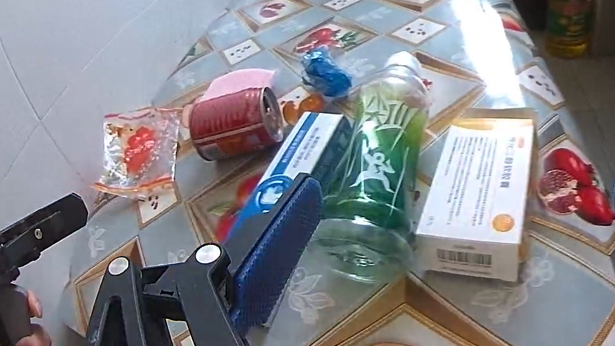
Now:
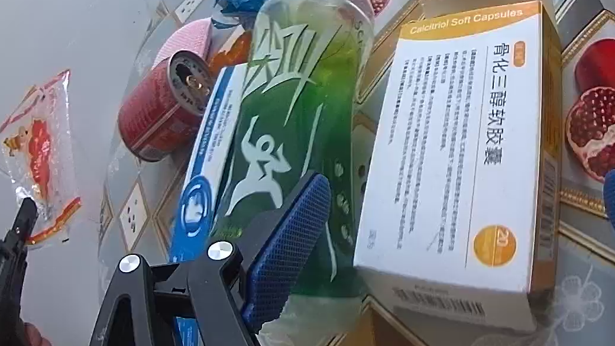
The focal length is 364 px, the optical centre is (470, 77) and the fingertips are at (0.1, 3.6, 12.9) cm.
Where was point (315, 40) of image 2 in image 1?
[407, 112]
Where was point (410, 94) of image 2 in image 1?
[459, 153]
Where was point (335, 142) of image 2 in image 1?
[412, 168]
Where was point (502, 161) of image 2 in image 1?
[509, 187]
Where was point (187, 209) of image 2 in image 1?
[264, 195]
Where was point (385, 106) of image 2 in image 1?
[443, 157]
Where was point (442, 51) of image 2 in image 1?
[478, 135]
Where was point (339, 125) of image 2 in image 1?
[414, 160]
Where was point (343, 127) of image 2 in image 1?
[416, 163]
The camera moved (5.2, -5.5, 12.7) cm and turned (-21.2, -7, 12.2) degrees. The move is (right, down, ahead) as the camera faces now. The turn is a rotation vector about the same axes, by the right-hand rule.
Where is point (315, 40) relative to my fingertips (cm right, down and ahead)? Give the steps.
In image 1: (407, 112)
Lens distortion: too large to triangulate
Depth ≈ 15.7 cm
Right of the camera ≈ -7.2 cm
Down from the camera ≈ -1.7 cm
Offset = (right, down, depth) − fingertips = (-7.2, -1.7, 15.7) − (0.1, 3.6, 12.9) = (-7.3, -5.3, 2.8) cm
Would the fingertips close on that exact spot? no
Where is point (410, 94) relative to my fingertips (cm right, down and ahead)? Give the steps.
In image 1: (459, 153)
Lens distortion: small
With the camera's turn undone = (459, 153) rotated by (21.2, 7, -12.2) degrees = (506, 13)
Parallax in x = 506 − 410 = 96 px
Pixels from centre = 506 − 470 = 36 px
Depth = (focal length × move right − pixels from centre × move ahead) ÷ parallax = (364 × 5.2 − 36 × 12.7) ÷ 96 = (1892.8 − 457.2) ÷ 96 = 1435.6 ÷ 96 = 15.0 cm
Right of the camera = (x − centre x) × depth ÷ focal length = (410 − 470) × 15.0 ÷ 364 = -2.5 cm
Down from the camera = (y − centre y) × depth ÷ focal length = (94 − 77) × 15.0 ÷ 364 = 0.7 cm
Offset = (right, down, depth) − fingertips = (-2.5, 0.7, 15.0) − (0.1, 3.6, 12.9) = (-2.6, -2.9, 2.1) cm
Would the fingertips close on that exact spot? no
